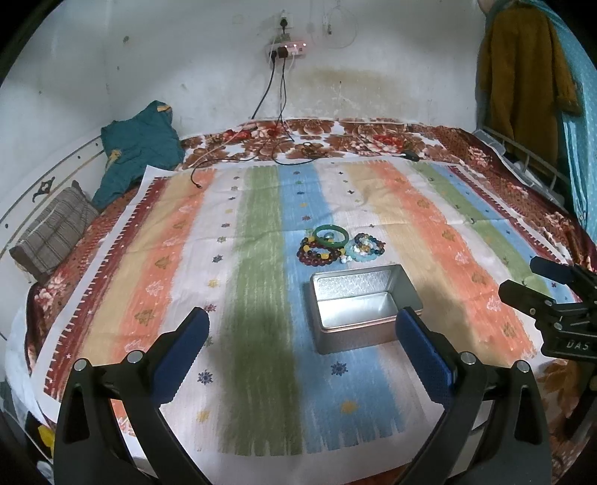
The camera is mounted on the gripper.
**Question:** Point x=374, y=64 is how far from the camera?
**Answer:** 81.4 centimetres.

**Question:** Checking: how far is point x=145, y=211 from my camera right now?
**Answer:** 57.8 centimetres.

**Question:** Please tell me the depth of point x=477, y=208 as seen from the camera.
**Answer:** 57.5 centimetres.

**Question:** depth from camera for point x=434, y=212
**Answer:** 54.1 centimetres.

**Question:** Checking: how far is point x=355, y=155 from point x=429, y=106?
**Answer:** 65.5 centimetres.

